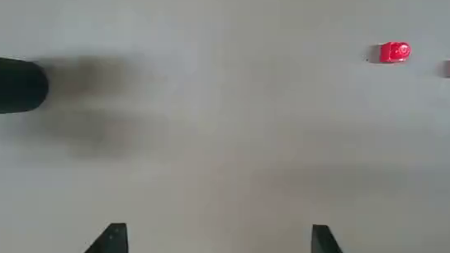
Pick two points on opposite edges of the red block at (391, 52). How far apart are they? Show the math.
Physical size ≈ 4.7 cm
Edges: (381, 52), (409, 52)
Apparent size = 409 − 381 = 28 px
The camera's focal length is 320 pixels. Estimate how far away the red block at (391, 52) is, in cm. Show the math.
Distance from the camera = focal length × physical size ÷ apparent size = 320 × 4.7 ÷ 28 = 53.7 cm
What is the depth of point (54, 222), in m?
0.63
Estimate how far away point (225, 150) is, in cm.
61.6
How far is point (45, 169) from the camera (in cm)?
62.3
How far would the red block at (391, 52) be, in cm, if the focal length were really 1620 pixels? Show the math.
Distance from the camera = focal length × physical size ÷ apparent size = 1620 × 4.7 ÷ 28 = 271.9 cm
